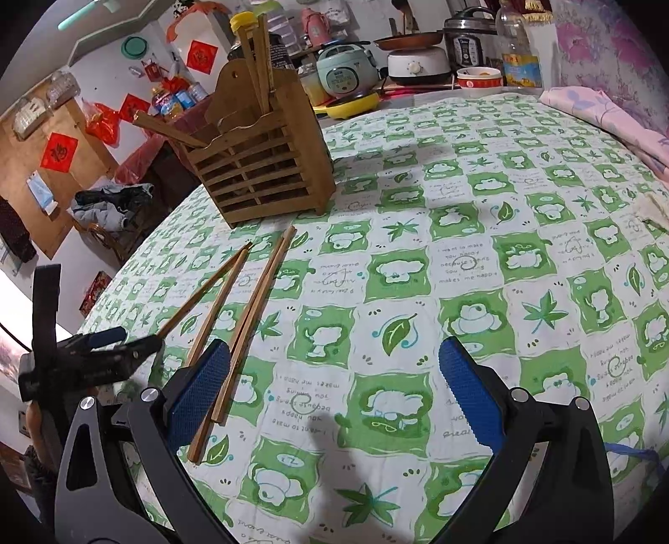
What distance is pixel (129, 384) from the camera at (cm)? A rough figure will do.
18cm
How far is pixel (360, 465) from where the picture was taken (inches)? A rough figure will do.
4in
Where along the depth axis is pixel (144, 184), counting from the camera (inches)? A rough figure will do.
57in
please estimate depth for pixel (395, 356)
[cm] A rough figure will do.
13cm
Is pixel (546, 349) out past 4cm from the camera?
yes
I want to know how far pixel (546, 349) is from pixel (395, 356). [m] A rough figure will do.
0.09m
